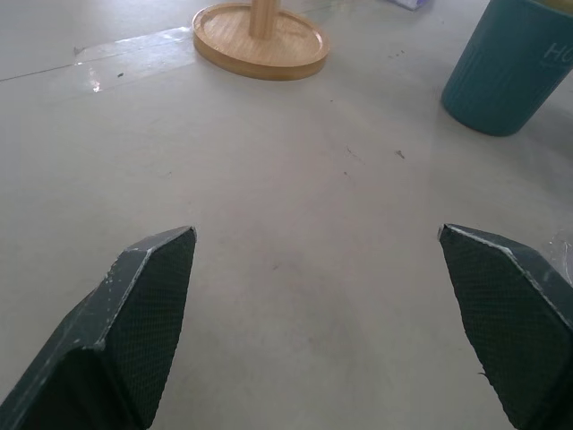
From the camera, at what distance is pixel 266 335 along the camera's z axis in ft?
0.481

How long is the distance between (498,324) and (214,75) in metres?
0.269

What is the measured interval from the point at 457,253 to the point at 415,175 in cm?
15.5

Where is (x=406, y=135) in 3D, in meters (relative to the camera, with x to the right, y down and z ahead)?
(0.090, -0.061, 0.265)

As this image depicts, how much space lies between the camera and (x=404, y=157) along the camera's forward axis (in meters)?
0.246

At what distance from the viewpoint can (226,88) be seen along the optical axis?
27.3cm

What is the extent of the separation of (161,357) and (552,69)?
0.304 meters

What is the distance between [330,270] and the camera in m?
0.172

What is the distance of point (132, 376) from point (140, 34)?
326 mm

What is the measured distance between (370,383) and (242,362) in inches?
2.01

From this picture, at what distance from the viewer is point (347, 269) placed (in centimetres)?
17.3

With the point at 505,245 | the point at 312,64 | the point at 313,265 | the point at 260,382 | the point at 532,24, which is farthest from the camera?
the point at 312,64

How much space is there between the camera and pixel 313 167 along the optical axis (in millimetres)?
223

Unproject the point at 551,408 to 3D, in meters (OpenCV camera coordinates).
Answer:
(0.049, 0.035, 0.064)

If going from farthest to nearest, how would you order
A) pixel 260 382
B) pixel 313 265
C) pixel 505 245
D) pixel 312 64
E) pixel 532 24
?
pixel 312 64 → pixel 532 24 → pixel 313 265 → pixel 260 382 → pixel 505 245

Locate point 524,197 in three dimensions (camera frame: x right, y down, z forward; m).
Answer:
(0.163, -0.013, 0.240)

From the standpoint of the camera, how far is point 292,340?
0.147 m

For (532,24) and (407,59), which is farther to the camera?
(407,59)

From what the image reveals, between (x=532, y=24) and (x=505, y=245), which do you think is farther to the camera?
(x=532, y=24)

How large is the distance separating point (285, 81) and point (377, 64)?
4.17 inches

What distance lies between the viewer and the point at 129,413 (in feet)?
0.205

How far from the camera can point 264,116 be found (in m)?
0.255

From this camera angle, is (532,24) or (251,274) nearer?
(251,274)
